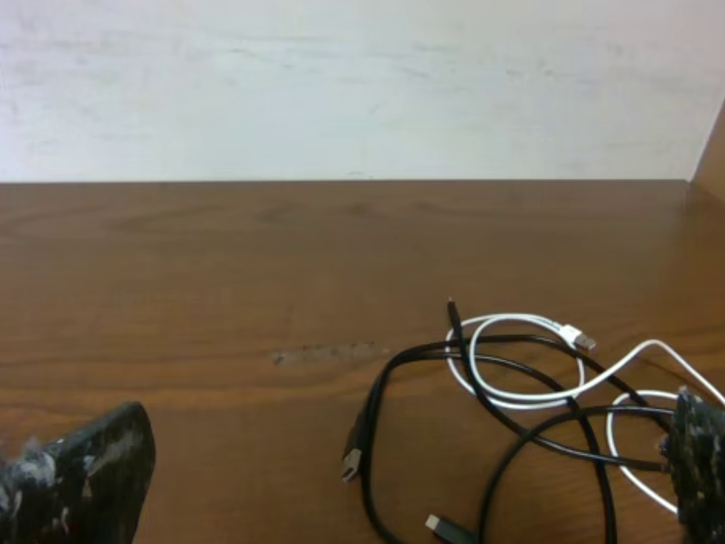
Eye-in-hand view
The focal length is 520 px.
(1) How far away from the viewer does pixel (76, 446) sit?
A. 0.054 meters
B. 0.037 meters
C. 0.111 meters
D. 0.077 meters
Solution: D
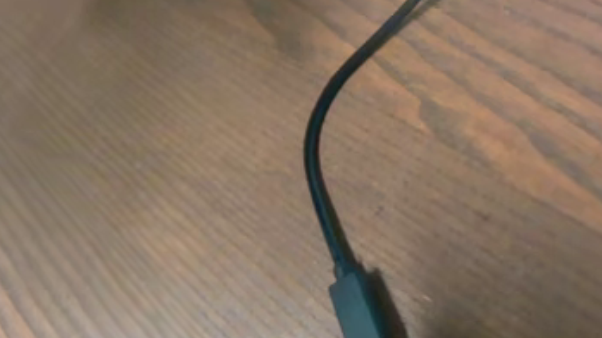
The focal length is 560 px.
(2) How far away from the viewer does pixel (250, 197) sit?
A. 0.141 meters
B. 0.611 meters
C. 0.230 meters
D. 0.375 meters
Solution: C
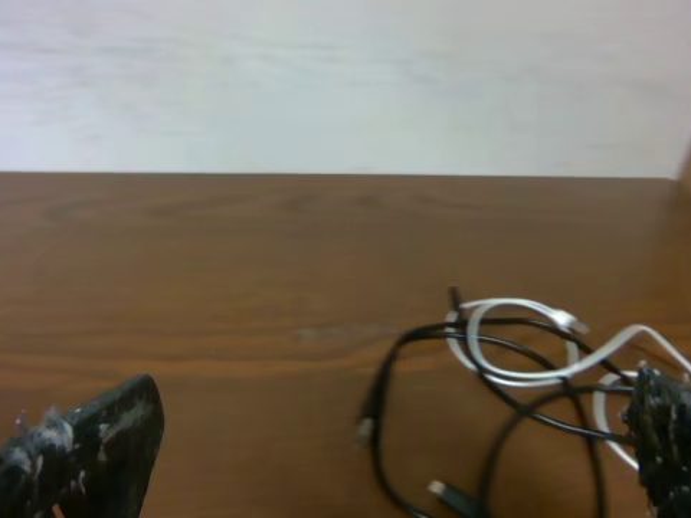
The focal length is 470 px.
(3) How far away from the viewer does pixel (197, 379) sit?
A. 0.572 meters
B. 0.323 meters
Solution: B
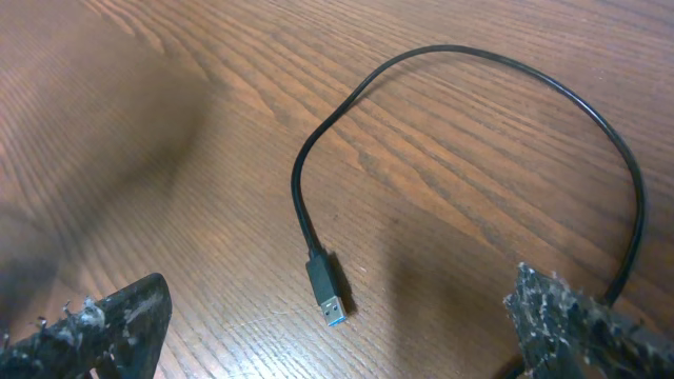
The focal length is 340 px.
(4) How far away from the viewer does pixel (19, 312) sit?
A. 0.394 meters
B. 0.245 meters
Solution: B
